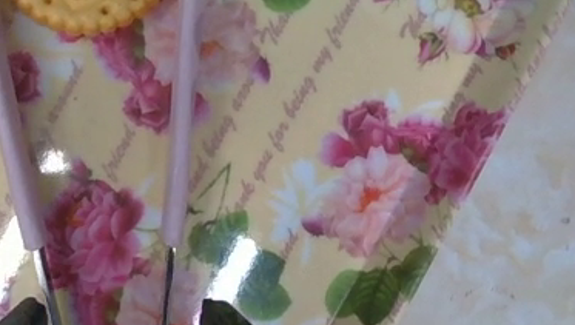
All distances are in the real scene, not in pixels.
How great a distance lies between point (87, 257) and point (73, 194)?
19mm

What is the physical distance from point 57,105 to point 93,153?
16mm

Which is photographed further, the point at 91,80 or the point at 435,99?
the point at 435,99

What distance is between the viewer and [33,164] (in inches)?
6.97

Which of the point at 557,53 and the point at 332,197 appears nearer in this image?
the point at 332,197

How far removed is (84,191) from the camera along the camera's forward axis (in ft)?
0.59

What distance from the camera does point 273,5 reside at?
0.637 ft

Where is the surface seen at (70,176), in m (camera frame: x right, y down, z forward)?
(-0.061, 0.004, 0.180)

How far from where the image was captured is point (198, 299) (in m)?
0.19

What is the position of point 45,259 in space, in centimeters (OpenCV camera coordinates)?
(-6.7, 2.7, 17.7)

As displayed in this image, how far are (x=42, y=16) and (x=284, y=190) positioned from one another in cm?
8.3

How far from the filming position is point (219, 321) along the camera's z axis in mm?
126

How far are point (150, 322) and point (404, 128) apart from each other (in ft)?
0.31

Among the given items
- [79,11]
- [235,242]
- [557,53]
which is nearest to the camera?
[79,11]

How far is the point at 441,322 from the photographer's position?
0.21 m

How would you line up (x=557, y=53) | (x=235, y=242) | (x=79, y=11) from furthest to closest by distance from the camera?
1. (x=557, y=53)
2. (x=235, y=242)
3. (x=79, y=11)

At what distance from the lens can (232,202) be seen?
0.631ft

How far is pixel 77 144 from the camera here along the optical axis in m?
0.18

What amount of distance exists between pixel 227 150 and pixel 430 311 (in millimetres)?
81

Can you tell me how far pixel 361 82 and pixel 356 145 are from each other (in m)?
0.02

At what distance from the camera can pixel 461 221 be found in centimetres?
21.6

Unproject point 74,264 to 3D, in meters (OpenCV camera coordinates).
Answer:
(-0.060, 0.029, 0.181)

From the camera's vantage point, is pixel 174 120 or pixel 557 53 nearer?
pixel 174 120
